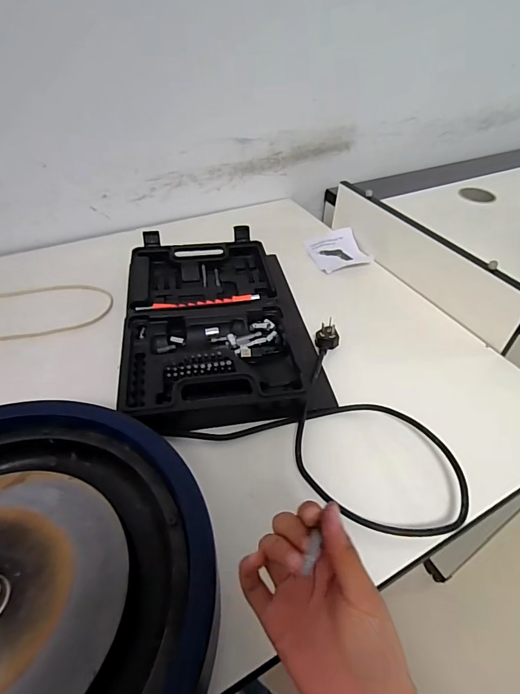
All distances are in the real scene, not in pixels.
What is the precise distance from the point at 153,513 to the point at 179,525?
0.03m

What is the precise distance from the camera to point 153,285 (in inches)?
22.78

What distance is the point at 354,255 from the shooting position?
69.7 cm

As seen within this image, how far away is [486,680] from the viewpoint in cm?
91.7

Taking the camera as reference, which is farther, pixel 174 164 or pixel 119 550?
pixel 174 164

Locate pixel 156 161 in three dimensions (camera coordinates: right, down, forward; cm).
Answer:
(-17.8, -31.9, 69.6)

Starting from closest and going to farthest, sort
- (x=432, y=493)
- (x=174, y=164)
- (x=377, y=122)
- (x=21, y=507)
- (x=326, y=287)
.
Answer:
(x=21, y=507)
(x=432, y=493)
(x=326, y=287)
(x=174, y=164)
(x=377, y=122)

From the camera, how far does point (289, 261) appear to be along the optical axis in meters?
0.67

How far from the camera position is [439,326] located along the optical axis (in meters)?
0.59

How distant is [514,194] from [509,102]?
30.3 centimetres

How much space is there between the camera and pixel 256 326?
1.737 feet

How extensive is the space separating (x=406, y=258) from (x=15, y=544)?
64.6 centimetres

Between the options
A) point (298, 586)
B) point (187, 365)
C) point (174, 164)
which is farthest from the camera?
point (174, 164)

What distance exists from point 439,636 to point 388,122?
117.1cm

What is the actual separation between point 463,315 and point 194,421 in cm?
47.2

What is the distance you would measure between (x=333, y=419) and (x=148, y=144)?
0.55 m

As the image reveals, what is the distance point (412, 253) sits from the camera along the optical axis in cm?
67.6

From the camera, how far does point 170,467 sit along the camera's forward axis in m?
0.32

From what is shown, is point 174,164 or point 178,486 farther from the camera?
point 174,164

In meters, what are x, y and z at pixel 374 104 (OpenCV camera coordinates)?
(0.235, -0.495, 0.824)

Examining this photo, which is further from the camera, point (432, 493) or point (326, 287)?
point (326, 287)

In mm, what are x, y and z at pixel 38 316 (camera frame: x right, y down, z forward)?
(-323, -44, 586)

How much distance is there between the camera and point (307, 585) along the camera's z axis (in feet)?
0.86
